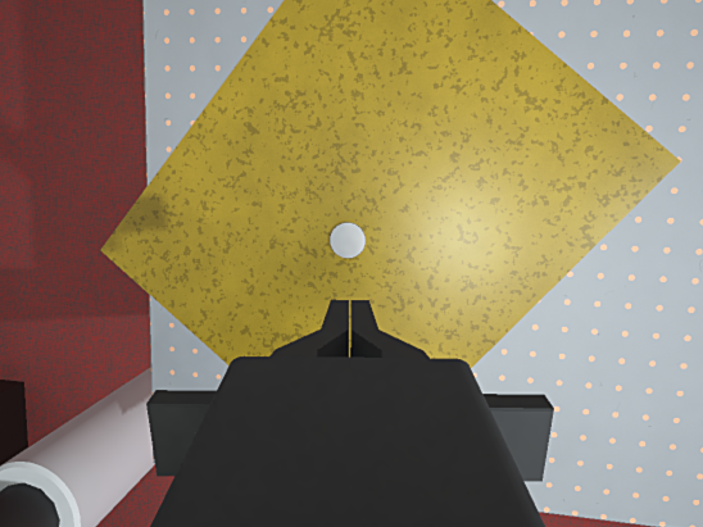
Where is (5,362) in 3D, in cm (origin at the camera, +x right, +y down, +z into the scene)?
(-104.9, 29.8, 135.4)

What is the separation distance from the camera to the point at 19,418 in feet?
4.412

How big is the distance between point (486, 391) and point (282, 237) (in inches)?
7.01

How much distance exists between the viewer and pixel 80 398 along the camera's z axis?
4.389 ft

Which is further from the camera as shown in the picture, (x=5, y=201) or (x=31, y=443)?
(x=31, y=443)

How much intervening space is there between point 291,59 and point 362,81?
0.050m

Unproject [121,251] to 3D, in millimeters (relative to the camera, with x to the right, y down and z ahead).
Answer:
(-173, -9, 335)

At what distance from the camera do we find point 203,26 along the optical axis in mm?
302

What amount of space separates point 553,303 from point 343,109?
19.0cm

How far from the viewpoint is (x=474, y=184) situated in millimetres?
294

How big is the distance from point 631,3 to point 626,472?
0.988 ft

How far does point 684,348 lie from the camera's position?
11.55 inches

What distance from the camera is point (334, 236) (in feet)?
1.017

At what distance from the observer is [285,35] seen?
296 millimetres

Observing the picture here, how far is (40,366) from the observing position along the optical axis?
4.396ft

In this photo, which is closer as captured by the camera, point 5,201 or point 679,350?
point 679,350
